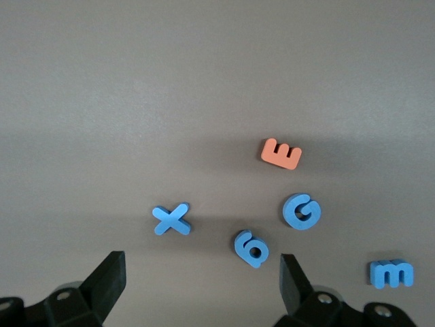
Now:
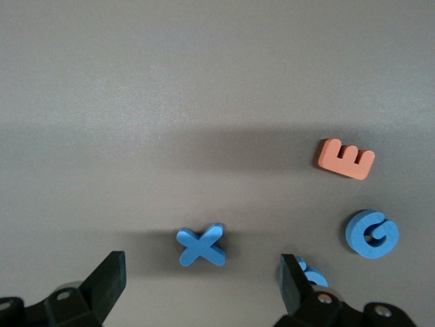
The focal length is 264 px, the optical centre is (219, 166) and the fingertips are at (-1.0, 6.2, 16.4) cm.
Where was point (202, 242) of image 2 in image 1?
[172, 216]
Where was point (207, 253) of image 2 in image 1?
[176, 224]
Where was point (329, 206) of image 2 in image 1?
[269, 190]
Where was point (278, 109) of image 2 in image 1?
[230, 115]
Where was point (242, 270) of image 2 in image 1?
[204, 239]
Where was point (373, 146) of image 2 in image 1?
[301, 145]
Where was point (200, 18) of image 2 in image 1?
[172, 46]
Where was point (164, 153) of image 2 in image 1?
[144, 148]
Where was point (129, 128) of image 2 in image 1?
[117, 128]
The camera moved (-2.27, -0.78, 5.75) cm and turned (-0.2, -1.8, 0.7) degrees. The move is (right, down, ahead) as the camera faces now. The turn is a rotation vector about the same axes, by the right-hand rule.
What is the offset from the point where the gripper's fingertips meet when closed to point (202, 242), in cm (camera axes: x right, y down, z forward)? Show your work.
In image 1: (172, 216)
Lens distortion: small
With the camera's turn undone = (172, 216) rotated by (0.2, 1.8, -0.7) degrees = (181, 215)
Disparity in y = 215 - 242 = -27 px
Pixels from centre = 215 - 166 = 49 px
Depth = (focal length * move down - pixels from centre * move ahead) / disparity = (264 * (-0.78) - 49 * 5.75) / (-27) = (-205.92 - 281.75) / (-27) = -487.67 / (-27) = 18.1 cm
Right of the camera = (x - centre x) * depth / focal length = (202 - 219) * 18.1 / 264 = -1.2 cm
Down from the camera = (y - centre y) * depth / focal length = (242 - 166) * 18.1 / 264 = 5.2 cm
Offset = (right, down, depth) - fingertips = (-1.2, 5.2, 18.1) - (-1.0, 6.2, 16.4) = (-0.2, -1.0, 1.7) cm
Between the fingers? no
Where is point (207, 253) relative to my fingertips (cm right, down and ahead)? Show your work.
In image 1: (176, 224)
Lens distortion: small
With the camera's turn undone = (176, 224) rotated by (0.2, 1.8, -0.7) degrees = (185, 223)
Disparity in y = 223 - 253 = -30 px
Pixels from centre = 223 - 166 = 57 px
Depth = (focal length * move down - pixels from centre * move ahead) / disparity = (264 * (-0.78) - 57 * 5.75) / (-30) = (-205.92 - 327.75) / (-30) = -533.67 / (-30) = 17.8 cm
Right of the camera = (x - centre x) * depth / focal length = (207 - 219) * 17.8 / 264 = -0.8 cm
Down from the camera = (y - centre y) * depth / focal length = (253 - 166) * 17.8 / 264 = 5.9 cm
Offset = (right, down, depth) - fingertips = (-0.8, 5.9, 17.8) - (-1.0, 6.2, 16.4) = (0.2, -0.3, 1.4) cm
Between the fingers? maybe
